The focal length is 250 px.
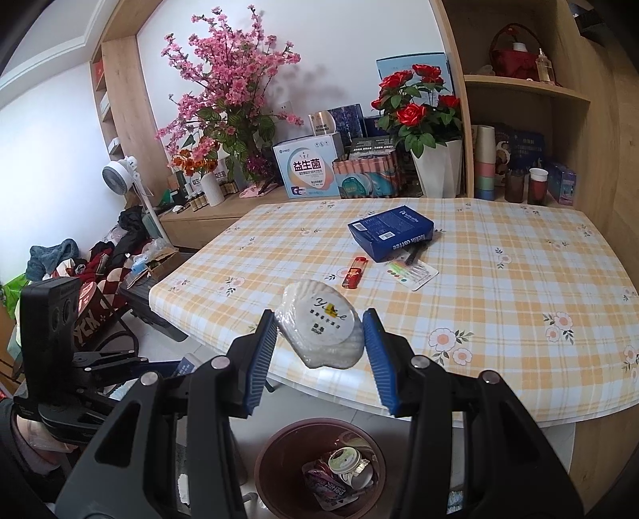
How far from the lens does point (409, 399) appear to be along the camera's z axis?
0.205 ft

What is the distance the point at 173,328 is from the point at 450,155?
1376 mm

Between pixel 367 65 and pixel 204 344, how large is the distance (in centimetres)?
112.6

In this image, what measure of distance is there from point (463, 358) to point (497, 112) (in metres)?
0.912

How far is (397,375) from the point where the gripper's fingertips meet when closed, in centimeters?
6.2

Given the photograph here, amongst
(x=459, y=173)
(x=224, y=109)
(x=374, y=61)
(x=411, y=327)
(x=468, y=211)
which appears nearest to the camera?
(x=411, y=327)

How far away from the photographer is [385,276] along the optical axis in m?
0.429

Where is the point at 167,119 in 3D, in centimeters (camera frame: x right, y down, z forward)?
(-125.8, -112.4, 150.2)

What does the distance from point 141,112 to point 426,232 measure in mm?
2363

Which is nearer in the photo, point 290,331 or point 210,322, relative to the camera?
point 290,331

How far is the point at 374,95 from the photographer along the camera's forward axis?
86.4 centimetres

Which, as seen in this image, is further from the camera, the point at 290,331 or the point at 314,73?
the point at 314,73

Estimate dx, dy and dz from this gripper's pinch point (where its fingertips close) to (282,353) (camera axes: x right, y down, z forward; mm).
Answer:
(-58, 108, 214)

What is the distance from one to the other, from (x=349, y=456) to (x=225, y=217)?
111.9 cm

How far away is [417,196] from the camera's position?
0.746 m

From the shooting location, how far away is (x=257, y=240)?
692 mm

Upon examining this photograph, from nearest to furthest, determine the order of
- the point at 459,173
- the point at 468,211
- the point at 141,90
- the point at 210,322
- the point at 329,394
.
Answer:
1. the point at 329,394
2. the point at 210,322
3. the point at 468,211
4. the point at 459,173
5. the point at 141,90

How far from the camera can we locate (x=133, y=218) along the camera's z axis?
5.036 feet

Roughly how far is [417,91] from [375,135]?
0.395 metres

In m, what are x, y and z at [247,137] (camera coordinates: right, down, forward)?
(-0.373, -0.609, 1.122)

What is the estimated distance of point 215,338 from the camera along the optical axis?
409 mm

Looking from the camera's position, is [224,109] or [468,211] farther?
[224,109]

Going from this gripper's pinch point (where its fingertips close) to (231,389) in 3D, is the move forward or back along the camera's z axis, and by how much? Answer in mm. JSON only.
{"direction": "back", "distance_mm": 60}

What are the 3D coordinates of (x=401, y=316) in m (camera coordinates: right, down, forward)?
(0.122, 0.091, 0.346)

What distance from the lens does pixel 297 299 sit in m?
0.119

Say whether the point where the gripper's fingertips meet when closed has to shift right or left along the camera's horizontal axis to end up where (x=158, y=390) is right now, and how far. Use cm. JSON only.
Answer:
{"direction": "left", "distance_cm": 5.2}

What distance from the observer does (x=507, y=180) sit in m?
0.575
